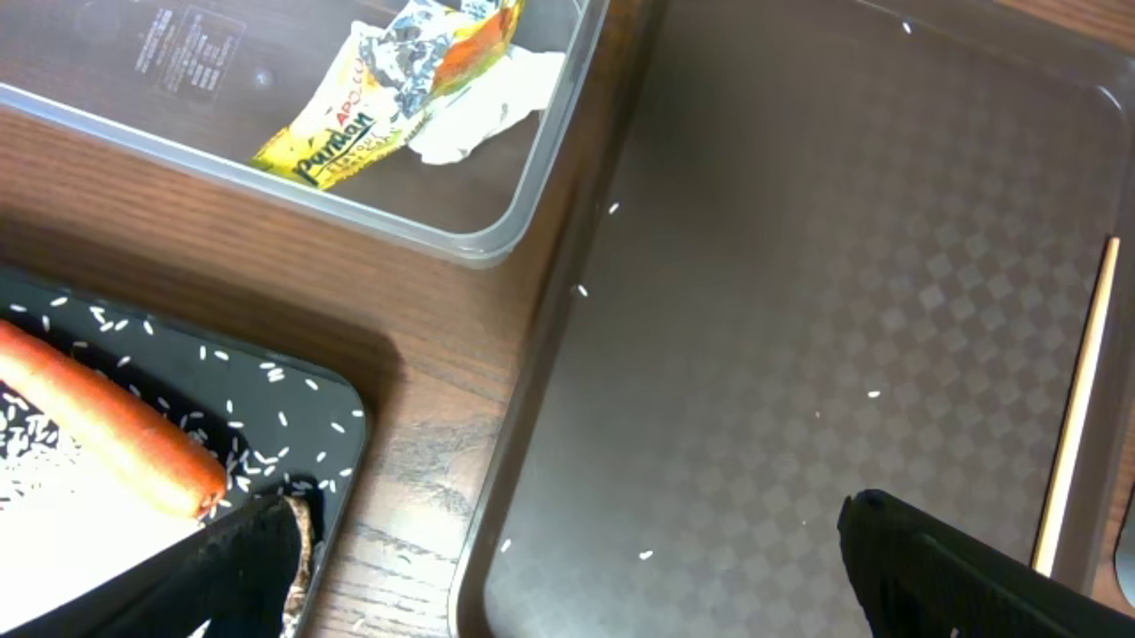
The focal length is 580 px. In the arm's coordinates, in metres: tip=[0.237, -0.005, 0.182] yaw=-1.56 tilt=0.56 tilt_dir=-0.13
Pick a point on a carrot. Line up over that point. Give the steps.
Carrot: pixel (116, 426)
Spot straight below the gripper: (535, 426)
Gap right in the picture ~ -0.181 m
Gap up in the picture ~ 0.001 m
Picture right, in the arm's axes = (cos(yaw), sin(yaw)) = (cos(-1.56), sin(-1.56)) = (0.011, -1.000)
Picture up, in the arm's axes = (-sin(yaw), cos(yaw)) = (1.000, 0.011)
Move = gap right * picture right + gap up * picture up = -0.181 * (0.011, -1.000) + 0.001 * (1.000, 0.011) = (-0.001, 0.181) m
New position = tip + move = (0.237, -0.005) + (-0.001, 0.181) = (0.236, 0.176) m
Length of the move = sqrt((-0.001)**2 + 0.181**2) = 0.181 m
Lined up already (within 0.02 m)? 0.181 >= 0.02, so no
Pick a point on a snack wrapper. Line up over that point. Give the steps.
Snack wrapper: pixel (408, 62)
Spot straight below the gripper: (535, 426)
Gap right in the picture ~ -0.060 m
Gap up in the picture ~ 0.163 m
Picture right, in the arm's axes = (cos(yaw), sin(yaw)) = (cos(-1.56), sin(-1.56)) = (0.011, -1.000)
Picture up, in the arm's axes = (-sin(yaw), cos(yaw)) = (1.000, 0.011)
Move = gap right * picture right + gap up * picture up = -0.060 * (0.011, -1.000) + 0.163 * (1.000, 0.011) = (0.162, 0.062) m
New position = tip + move = (0.237, -0.005) + (0.162, 0.062) = (0.399, 0.057) m
Length of the move = sqrt(0.162**2 + 0.062**2) = 0.173 m
Lined up already (within 0.02 m)? 0.173 >= 0.02, so no
